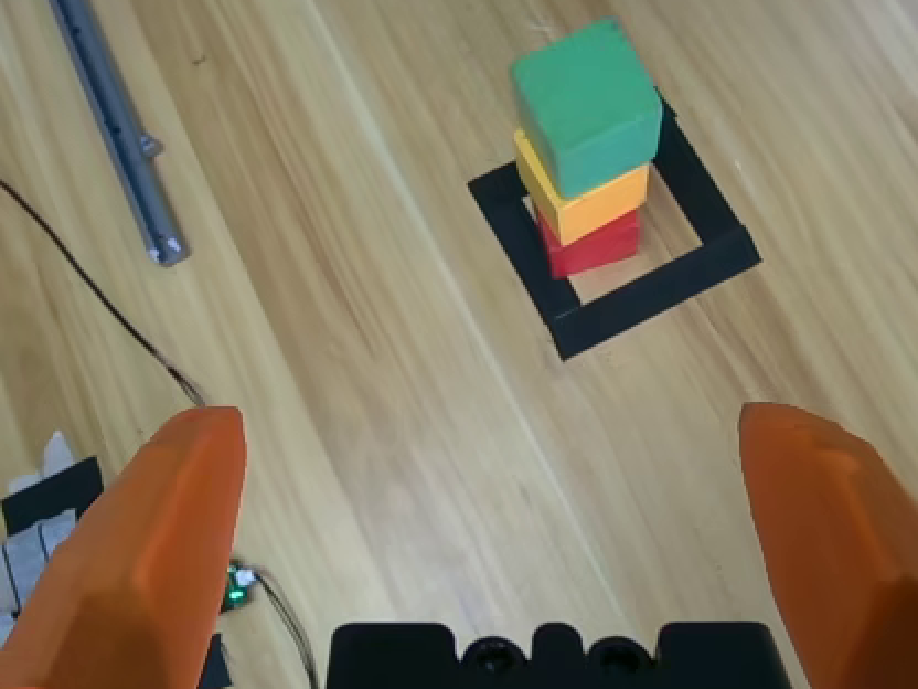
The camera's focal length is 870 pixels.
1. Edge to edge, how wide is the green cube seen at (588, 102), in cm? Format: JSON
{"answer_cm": 4.5}
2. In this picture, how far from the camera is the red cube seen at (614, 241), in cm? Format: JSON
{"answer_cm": 38.6}
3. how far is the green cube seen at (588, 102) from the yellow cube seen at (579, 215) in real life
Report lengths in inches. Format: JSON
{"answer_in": 2.2}
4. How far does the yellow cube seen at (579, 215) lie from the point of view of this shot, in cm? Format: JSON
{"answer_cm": 34.5}
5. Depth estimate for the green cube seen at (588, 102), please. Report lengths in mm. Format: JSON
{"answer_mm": 296}
